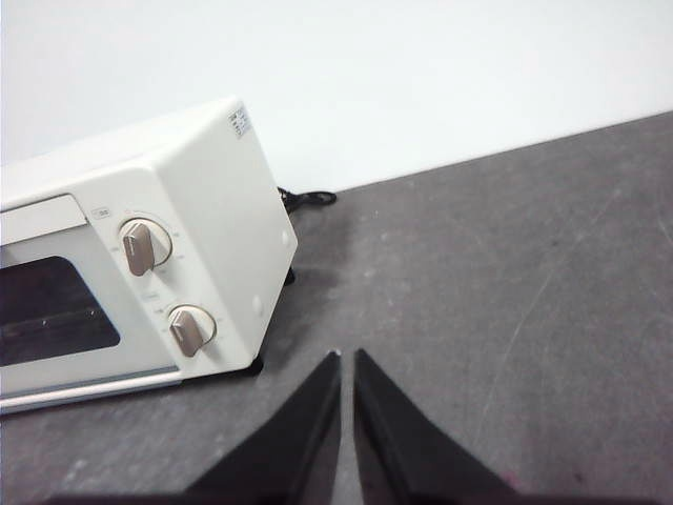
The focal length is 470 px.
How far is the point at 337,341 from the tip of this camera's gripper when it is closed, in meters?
0.30

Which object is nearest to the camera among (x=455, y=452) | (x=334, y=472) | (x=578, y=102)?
(x=455, y=452)

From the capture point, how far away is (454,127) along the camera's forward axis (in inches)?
27.45

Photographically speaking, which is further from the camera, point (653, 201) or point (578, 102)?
point (578, 102)

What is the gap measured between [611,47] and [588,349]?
1.596ft

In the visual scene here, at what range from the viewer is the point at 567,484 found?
0.26 m

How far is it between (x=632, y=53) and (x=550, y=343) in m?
0.49

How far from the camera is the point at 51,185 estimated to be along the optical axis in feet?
1.05

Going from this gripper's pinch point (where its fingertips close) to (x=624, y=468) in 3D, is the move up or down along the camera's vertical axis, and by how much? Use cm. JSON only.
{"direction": "down", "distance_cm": 8.8}

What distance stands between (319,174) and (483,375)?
47.7cm

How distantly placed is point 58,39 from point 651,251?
77.5 cm

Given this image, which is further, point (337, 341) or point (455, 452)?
point (337, 341)

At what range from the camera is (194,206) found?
33.8 centimetres

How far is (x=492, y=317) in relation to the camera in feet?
1.29

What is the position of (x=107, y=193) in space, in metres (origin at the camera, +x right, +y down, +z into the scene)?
(-0.155, -0.038, 0.311)

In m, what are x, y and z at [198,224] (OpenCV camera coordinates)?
(-0.104, -0.019, 0.338)

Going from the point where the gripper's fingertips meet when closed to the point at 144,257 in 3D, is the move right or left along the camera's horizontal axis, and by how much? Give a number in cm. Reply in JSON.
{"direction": "left", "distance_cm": 13.6}

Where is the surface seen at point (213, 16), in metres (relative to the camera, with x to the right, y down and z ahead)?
(-0.176, -0.317, 0.643)

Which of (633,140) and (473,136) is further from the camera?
(473,136)

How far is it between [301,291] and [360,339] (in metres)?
0.12

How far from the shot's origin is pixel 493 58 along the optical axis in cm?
64.7

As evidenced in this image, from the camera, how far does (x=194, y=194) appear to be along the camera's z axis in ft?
1.12

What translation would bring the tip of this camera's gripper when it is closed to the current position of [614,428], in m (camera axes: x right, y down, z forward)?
(0.157, 0.074, 0.155)

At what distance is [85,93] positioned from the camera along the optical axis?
70.3 cm

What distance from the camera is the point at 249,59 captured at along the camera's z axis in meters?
0.67

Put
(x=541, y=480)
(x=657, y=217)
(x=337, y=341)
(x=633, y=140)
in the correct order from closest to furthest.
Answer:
1. (x=541, y=480)
2. (x=337, y=341)
3. (x=657, y=217)
4. (x=633, y=140)
